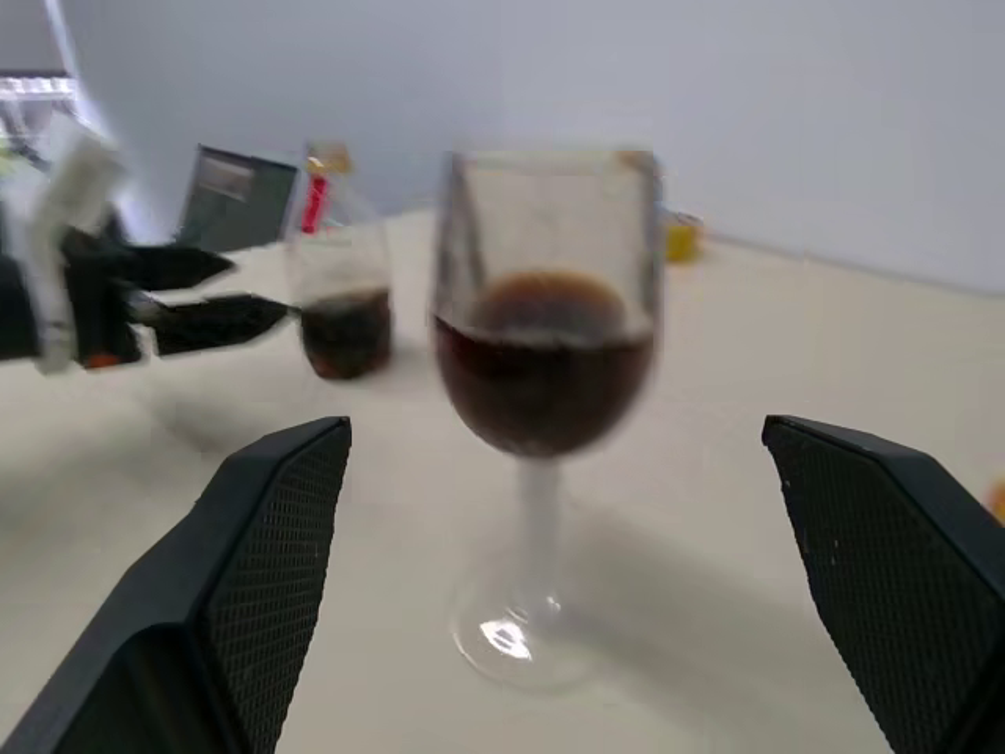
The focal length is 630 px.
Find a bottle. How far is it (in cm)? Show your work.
Position in the image: (339, 274)
Endpoints: (320, 143), (354, 377)
Size in pixels = sqrt((354 - 320)**2 + (377 - 143)**2) = 236 px
True size ~ 15.2 cm
Distance = focal length * true size / size in pixels = 630 * 15.2 / 236 = 40.6 cm
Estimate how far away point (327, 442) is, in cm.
9.1
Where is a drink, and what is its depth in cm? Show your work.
Position in the image: (347, 325)
Endpoints: (302, 342), (392, 329)
Size in pixels = sqrt((392 - 302)**2 + (342 - 329)**2) = 91 px
True size ~ 6.1 cm
Distance = focal length * true size / size in pixels = 630 * 6.1 / 91 = 42.2 cm
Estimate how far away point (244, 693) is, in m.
0.06
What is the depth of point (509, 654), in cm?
24.1
